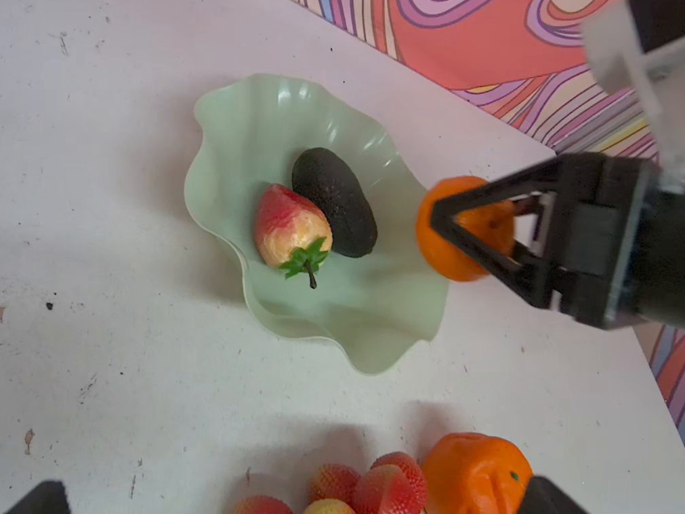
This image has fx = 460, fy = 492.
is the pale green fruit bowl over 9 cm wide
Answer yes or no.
yes
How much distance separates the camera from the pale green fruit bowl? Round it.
37 cm
